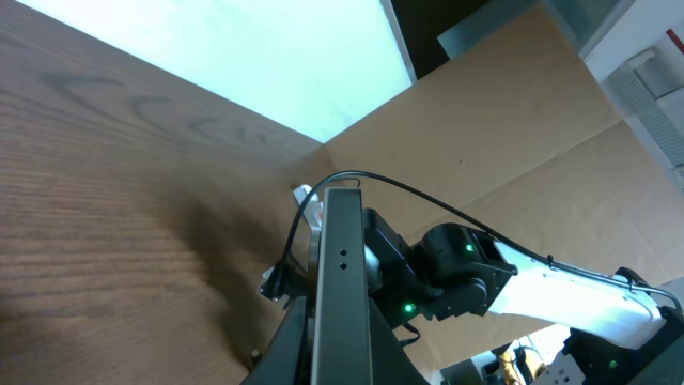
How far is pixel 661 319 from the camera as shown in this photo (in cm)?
36.1

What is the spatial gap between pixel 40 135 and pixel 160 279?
0.570 feet

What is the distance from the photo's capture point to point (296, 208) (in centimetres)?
76.2

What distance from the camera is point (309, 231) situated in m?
0.757

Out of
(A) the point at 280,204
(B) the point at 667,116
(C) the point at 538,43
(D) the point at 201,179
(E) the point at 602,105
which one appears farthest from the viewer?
(B) the point at 667,116

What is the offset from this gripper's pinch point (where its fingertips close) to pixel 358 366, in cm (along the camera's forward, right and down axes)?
(-2.9, 0.4, 0.0)

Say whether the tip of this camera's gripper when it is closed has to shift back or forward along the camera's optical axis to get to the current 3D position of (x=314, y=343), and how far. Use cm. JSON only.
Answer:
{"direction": "back", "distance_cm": 2.5}

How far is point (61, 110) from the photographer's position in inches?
13.81

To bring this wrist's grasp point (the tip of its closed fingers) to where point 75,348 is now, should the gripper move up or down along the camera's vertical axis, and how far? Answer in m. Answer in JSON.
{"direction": "down", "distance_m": 0.082}

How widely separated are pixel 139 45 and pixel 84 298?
38.5 centimetres

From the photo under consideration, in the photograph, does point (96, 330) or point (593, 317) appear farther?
point (593, 317)

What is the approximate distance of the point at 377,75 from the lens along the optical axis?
968 mm

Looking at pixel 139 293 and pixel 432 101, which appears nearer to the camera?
pixel 139 293

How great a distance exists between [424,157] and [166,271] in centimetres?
88.7

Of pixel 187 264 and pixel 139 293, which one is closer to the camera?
pixel 139 293

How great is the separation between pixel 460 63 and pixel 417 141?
0.274 m

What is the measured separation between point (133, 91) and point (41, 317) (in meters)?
0.322

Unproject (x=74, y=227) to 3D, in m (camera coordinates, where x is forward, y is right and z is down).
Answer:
(0.302, -0.238, 0.030)

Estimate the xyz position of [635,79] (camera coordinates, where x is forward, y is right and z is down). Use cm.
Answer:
(293.9, 248.3, -96.9)

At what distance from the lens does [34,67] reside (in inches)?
13.74

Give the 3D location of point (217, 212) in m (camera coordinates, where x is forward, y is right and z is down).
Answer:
(0.500, -0.184, 0.028)

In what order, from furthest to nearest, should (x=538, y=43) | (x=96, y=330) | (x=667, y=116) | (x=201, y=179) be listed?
(x=667, y=116) → (x=538, y=43) → (x=201, y=179) → (x=96, y=330)

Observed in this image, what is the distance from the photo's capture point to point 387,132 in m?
1.155

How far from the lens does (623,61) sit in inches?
106.66

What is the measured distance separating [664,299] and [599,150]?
27.53 inches

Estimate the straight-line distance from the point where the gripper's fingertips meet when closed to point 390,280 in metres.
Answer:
0.242

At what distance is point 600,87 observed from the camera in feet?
3.127
